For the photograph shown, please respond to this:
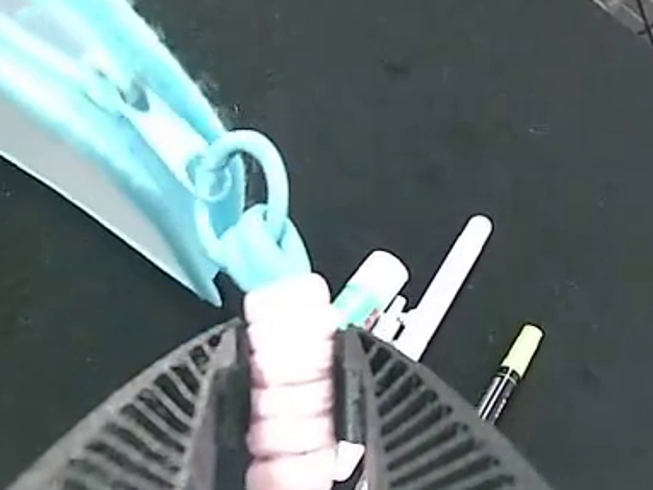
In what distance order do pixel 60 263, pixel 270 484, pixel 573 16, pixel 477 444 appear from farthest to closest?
pixel 573 16
pixel 60 263
pixel 270 484
pixel 477 444

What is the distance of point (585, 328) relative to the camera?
1.182 ft

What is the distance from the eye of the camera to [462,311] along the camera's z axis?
0.35 metres

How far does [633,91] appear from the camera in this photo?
1.353 feet

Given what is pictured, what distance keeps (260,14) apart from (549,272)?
0.19m

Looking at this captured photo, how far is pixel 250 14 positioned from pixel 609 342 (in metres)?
0.23

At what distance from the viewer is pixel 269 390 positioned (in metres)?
0.13

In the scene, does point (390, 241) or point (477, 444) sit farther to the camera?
point (390, 241)

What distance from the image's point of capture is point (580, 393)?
13.75 inches

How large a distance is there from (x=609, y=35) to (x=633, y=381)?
0.19m

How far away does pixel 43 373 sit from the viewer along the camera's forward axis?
0.30 m

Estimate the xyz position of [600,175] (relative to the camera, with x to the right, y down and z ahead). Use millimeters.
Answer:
(139, -36, 390)

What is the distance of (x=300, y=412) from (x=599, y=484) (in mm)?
253

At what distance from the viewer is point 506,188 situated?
1.235ft

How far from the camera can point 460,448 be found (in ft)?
0.33

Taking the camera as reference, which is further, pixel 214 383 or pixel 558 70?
pixel 558 70

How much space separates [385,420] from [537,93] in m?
0.33

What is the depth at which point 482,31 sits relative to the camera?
0.41 m

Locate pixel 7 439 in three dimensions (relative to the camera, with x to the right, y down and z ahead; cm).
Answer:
(-11.8, 7.2, 29.2)

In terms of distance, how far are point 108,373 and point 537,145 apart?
23.1 centimetres

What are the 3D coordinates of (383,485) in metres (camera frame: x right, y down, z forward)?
(0.007, 0.029, 0.095)

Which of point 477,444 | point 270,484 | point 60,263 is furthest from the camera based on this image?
point 60,263

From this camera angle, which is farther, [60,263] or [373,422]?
[60,263]
